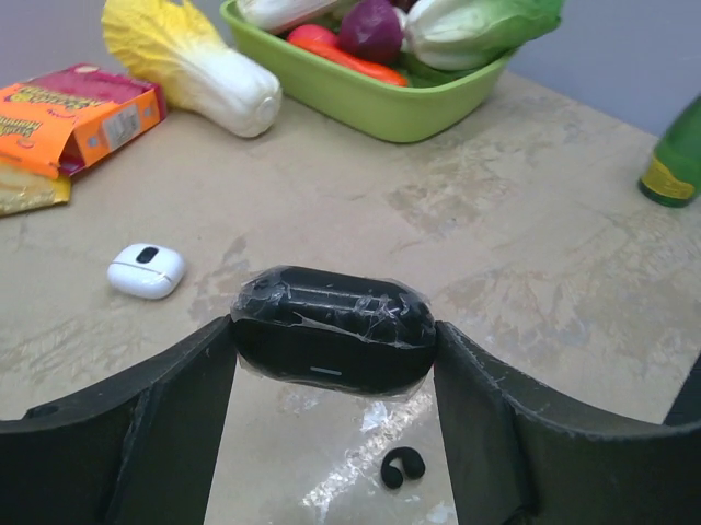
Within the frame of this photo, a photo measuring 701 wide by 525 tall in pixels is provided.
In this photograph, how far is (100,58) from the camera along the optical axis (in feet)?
1.735

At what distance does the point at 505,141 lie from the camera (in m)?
0.528

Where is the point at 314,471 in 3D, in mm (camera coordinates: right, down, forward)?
(-26, 125, 258)

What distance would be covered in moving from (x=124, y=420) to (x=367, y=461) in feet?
0.713

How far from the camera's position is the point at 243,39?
1.716 feet

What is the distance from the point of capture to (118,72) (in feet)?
1.700

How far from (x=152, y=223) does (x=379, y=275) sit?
21.2 centimetres

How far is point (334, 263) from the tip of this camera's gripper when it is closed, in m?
0.226

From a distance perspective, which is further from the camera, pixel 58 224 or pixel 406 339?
pixel 58 224

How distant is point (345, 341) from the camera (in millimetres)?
128

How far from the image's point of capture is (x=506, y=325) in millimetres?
341

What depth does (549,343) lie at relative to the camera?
333mm

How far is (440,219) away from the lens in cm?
42.2

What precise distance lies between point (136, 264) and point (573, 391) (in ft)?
1.111

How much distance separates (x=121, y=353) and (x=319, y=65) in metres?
0.347

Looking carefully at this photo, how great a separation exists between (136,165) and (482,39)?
0.397m

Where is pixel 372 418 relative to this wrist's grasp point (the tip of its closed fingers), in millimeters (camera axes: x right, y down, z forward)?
(18, 77, 134)

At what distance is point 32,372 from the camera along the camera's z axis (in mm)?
285

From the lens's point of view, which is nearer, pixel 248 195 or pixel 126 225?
pixel 126 225

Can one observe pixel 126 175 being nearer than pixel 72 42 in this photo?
Yes

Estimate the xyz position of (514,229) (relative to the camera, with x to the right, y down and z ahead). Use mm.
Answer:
(155, -36, 420)

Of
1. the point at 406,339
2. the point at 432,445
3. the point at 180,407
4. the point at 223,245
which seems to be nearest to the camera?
the point at 180,407

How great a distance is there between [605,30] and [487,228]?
0.398 metres

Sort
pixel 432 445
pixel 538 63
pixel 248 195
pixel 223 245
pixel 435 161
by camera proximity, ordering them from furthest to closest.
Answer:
pixel 538 63 > pixel 435 161 > pixel 248 195 > pixel 223 245 > pixel 432 445

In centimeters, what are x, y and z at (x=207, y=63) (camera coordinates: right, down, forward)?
(-16.0, -21.5, 45.1)

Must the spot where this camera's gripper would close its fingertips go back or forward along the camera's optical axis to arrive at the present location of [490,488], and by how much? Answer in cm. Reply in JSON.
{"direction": "back", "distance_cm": 6.0}

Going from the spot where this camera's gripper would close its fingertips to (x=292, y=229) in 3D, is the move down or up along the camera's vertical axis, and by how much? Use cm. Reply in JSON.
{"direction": "up", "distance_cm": 5.9}
